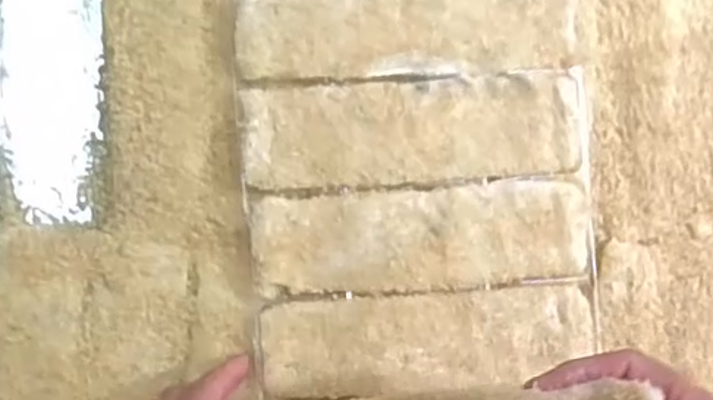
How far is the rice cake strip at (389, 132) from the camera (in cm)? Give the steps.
Opposite edges: (240, 143), (579, 123)
Physical size ≈ 19.5 cm
Size in the image = sqrt((579 - 240)^2 + (143 - 123)^2) = 340 px
Focal length ≈ 840 px
Distance = focal length * physical size / size in the image = 840 * 19.5 / 340 = 48.2 cm
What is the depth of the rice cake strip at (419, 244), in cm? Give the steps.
Opposite edges: (251, 248), (589, 225)
Physical size ≈ 19.5 cm
Size in the image = sqrt((589 - 251)^2 + (248 - 225)^2) = 339 px
Distance = focal length * physical size / size in the image = 840 * 19.5 / 339 = 48.3 cm
